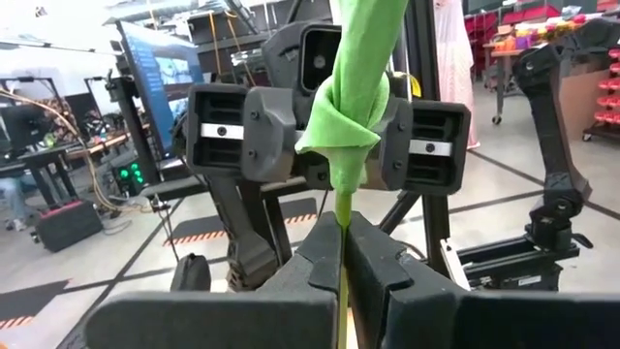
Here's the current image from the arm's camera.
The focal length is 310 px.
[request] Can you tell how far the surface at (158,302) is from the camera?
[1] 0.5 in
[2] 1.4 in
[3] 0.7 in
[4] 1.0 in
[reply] 2
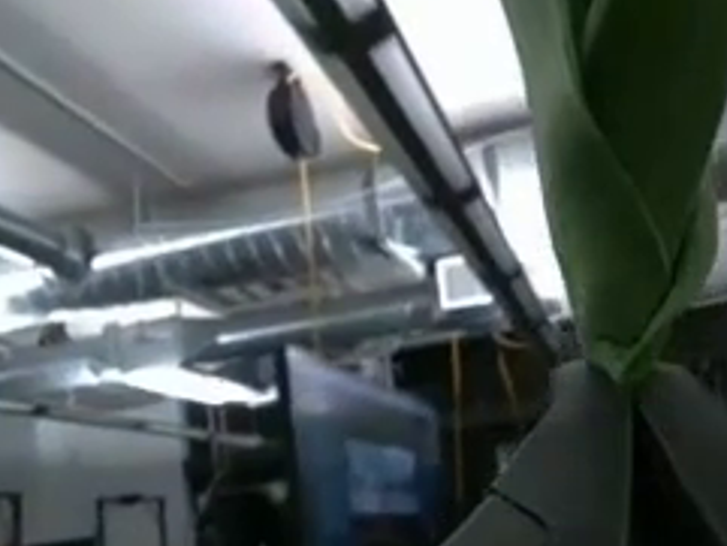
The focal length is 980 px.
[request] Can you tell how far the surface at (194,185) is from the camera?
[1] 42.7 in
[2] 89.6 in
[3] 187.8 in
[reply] 3
